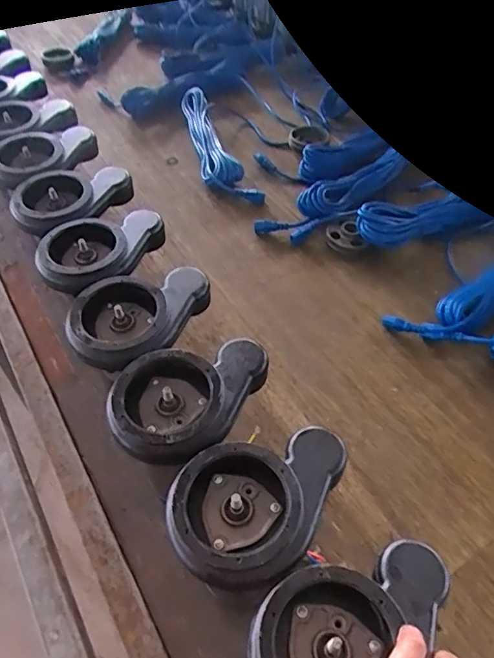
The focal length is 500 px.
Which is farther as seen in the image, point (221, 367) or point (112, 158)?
point (112, 158)

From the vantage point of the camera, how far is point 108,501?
60.9 cm

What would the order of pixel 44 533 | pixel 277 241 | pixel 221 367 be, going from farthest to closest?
pixel 277 241 > pixel 44 533 > pixel 221 367

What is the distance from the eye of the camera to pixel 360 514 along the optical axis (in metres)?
0.61

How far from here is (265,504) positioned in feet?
1.47

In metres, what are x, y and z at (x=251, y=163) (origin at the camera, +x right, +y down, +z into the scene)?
(0.010, -0.378, 1.142)

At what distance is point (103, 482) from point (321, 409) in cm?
30.6

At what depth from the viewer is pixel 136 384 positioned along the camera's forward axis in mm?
512

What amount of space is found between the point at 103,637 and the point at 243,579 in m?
1.06

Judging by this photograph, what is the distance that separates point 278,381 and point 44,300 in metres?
0.42

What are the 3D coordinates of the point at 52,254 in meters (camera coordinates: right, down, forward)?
(-0.253, -0.096, 0.650)

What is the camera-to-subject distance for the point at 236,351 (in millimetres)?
536

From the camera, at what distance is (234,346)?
1.767 feet

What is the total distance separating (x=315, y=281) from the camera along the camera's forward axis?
35.10 inches

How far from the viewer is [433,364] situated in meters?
0.77

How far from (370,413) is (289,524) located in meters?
0.33

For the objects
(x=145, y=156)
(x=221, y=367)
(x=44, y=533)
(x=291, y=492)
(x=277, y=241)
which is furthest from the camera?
(x=145, y=156)

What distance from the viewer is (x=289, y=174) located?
1.12 m

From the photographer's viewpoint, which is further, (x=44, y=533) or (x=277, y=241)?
(x=277, y=241)

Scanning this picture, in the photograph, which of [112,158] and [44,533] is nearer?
[44,533]

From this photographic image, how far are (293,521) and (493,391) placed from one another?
46.6 centimetres

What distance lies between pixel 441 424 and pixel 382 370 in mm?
117

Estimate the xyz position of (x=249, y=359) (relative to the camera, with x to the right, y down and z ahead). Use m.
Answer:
(0.003, 0.032, 0.530)
